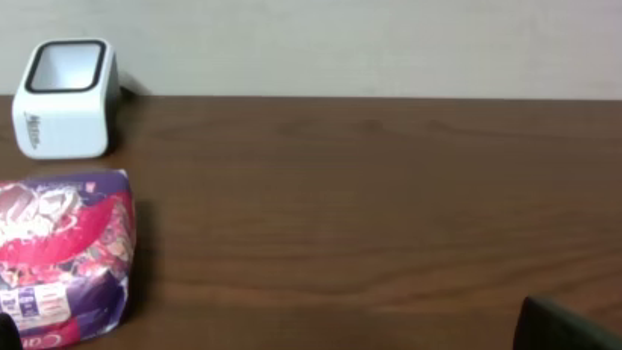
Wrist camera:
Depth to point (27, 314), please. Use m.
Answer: 0.247 m
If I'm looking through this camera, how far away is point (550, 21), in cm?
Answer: 57.9 cm
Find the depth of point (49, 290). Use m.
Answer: 0.248 m
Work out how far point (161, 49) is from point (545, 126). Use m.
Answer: 0.443 m
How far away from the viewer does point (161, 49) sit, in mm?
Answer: 566 mm
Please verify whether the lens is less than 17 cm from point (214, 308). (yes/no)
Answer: No
